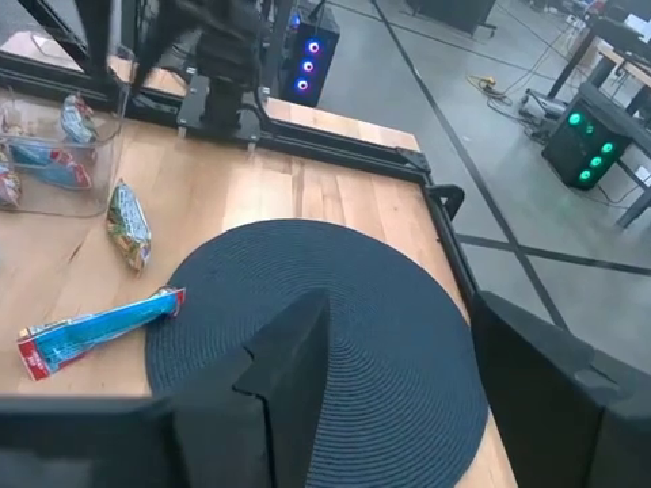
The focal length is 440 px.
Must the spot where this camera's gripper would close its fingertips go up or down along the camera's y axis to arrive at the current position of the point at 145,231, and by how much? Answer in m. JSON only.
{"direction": "up", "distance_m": 0.032}

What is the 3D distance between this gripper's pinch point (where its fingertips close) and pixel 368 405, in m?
0.370

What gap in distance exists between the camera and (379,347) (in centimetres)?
50.4

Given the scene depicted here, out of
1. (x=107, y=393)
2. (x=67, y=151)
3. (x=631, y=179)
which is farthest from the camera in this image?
(x=631, y=179)

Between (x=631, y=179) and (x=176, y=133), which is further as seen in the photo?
(x=631, y=179)

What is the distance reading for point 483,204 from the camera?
2.755 metres

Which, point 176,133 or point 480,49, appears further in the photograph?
point 480,49

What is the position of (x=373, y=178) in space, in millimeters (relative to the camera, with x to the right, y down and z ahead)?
(87, -118, 781)

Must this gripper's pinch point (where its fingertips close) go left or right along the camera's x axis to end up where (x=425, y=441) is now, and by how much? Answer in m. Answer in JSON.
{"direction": "right", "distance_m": 0.083}

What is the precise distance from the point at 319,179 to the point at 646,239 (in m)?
3.424

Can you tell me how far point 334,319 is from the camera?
51.5 centimetres

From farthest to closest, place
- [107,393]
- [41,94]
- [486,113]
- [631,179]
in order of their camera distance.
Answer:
[486,113] → [631,179] → [41,94] → [107,393]

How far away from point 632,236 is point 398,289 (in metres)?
3.316

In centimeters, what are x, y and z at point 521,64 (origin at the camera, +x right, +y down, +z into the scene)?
(243.2, -222.7, 523.7)

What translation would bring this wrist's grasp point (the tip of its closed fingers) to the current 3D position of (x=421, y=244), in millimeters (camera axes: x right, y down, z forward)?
(133, -17, 571)

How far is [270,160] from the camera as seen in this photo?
72.1 centimetres

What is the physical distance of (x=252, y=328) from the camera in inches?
18.63

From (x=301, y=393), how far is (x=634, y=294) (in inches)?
121.61

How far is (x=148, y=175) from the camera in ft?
1.995

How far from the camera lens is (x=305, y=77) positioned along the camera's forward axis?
279.3cm

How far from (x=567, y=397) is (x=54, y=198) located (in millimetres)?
547

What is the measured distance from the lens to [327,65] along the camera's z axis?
274.5 cm

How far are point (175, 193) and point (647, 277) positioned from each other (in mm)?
3151

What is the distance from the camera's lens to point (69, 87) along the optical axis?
65.7cm

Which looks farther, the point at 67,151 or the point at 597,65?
the point at 597,65

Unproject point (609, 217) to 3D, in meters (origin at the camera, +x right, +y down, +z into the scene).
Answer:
(2.191, -0.203, 3.217)

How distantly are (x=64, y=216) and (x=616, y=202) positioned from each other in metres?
3.956
